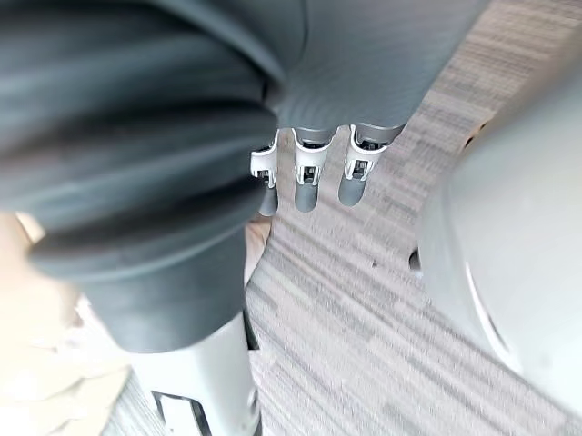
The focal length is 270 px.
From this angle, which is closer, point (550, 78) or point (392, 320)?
point (550, 78)

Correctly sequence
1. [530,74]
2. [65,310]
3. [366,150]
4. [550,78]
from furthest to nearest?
[65,310] → [530,74] → [366,150] → [550,78]

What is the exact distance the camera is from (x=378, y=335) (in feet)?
1.93

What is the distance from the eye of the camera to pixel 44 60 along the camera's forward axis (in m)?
0.04

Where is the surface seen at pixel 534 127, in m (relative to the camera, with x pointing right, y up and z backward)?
(0.082, 0.034, -0.089)

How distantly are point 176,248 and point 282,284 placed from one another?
653 millimetres

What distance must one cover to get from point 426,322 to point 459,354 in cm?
7.8

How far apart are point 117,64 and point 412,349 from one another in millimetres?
647

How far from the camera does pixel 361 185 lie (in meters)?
0.17

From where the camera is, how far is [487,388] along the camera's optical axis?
19.62 inches

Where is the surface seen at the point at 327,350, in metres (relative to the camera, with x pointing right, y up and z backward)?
(0.103, -0.282, -0.645)

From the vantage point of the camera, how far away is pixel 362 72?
7.5 centimetres

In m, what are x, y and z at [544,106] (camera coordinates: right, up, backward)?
(0.084, 0.040, -0.087)

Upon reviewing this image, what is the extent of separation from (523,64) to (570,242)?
559 millimetres

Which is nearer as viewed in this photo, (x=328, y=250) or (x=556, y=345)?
(x=556, y=345)

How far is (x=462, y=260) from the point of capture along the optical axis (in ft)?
0.39

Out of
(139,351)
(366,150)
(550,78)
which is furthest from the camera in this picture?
(366,150)

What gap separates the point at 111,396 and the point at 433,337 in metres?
1.06

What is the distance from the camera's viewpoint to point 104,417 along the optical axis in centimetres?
100.2

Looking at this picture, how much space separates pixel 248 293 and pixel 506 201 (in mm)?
691

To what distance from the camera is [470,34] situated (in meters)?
0.48

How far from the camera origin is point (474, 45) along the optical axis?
0.48 meters

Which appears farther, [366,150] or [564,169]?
[366,150]
